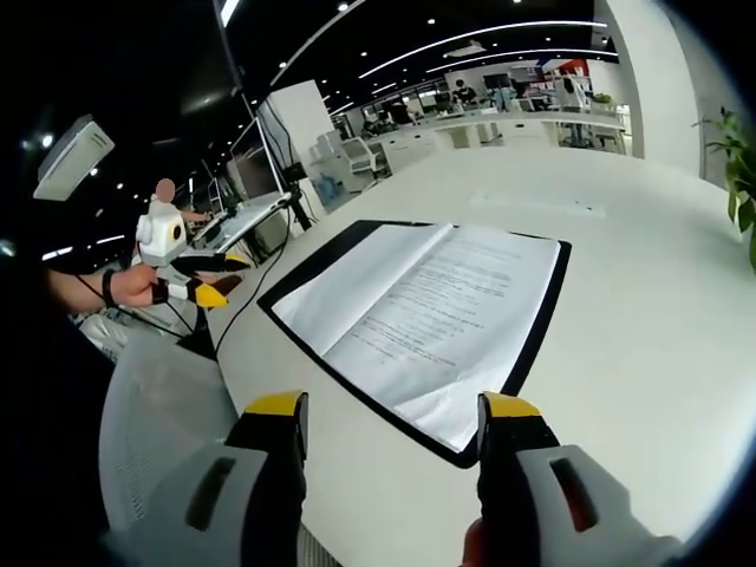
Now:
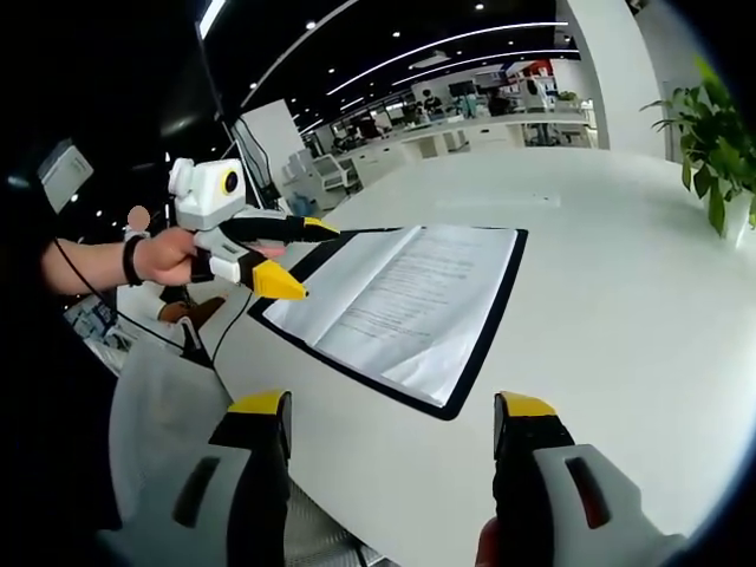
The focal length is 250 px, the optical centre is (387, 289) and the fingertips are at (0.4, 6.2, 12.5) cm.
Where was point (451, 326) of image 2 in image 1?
[481, 355]
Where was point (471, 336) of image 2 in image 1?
[504, 368]
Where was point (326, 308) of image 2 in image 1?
[339, 313]
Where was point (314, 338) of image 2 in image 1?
[324, 346]
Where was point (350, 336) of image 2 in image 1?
[363, 351]
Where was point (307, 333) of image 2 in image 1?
[316, 339]
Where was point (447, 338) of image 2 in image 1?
[475, 371]
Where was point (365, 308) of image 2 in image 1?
[383, 320]
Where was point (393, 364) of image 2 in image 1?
[410, 397]
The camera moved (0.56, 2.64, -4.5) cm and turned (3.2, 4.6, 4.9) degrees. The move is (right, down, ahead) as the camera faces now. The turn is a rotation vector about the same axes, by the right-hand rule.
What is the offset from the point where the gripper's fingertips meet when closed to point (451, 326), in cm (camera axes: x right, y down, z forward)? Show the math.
Same point in image 1: (481, 355)
Lens distortion: too large to triangulate
Depth ≈ 25.3 cm
Right of the camera ≈ 6.6 cm
Down from the camera ≈ 3.9 cm
From the fingertips = (right, down, depth) - fingertips = (6.6, 3.9, 25.3) - (0.4, 6.2, 12.5) = (6.2, -2.3, 12.8) cm
Between the fingers? no
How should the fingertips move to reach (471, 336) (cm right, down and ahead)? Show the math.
Same point in image 1: (504, 368)
Lens distortion: too large to triangulate
Depth ≈ 23.9 cm
Right of the camera ≈ 8.5 cm
Down from the camera ≈ 4.7 cm
From the fingertips = (right, down, depth) - fingertips = (8.5, 4.7, 23.9) - (0.4, 6.2, 12.5) = (8.1, -1.5, 11.4) cm
Between the fingers? no
